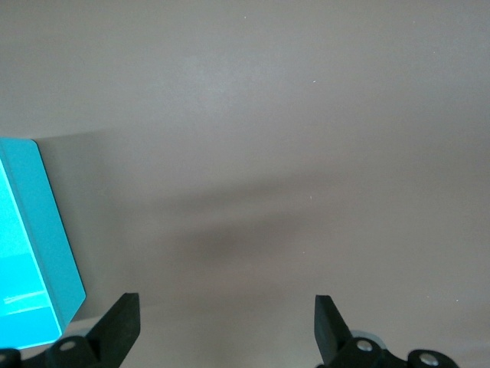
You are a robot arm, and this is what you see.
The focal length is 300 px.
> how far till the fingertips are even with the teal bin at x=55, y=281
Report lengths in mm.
About 289 millimeters.
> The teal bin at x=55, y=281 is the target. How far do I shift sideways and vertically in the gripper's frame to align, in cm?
It's 29.2 centimeters to the left and 11.2 centimeters down in the gripper's frame.
